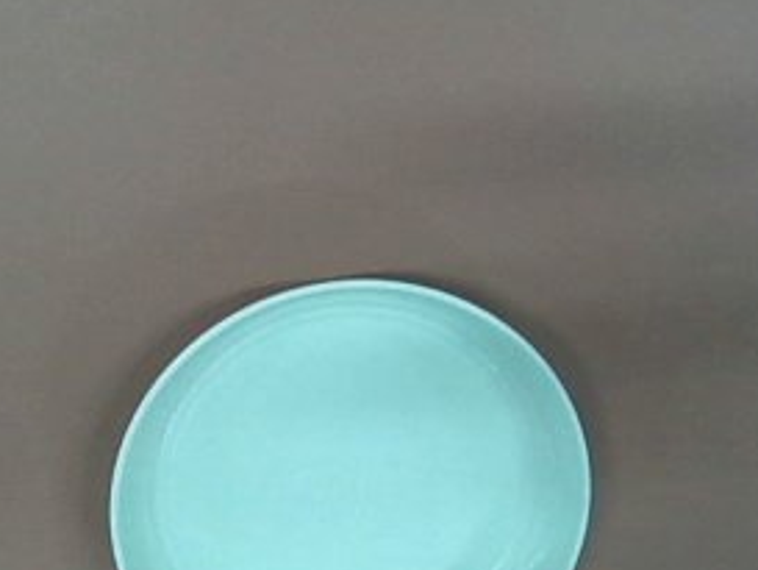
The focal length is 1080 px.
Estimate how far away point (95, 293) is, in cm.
43.0
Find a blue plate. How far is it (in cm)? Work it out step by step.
Position in the image: (351, 493)
Endpoints: (112, 500), (587, 500)
Size in the image = 587 - 112 = 475 px
Real size ≈ 19.6 cm
Distance = focal length · real size / size in the image = 1080 · 19.6 / 475 = 44.6 cm
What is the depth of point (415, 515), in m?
0.469
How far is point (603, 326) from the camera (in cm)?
45.6
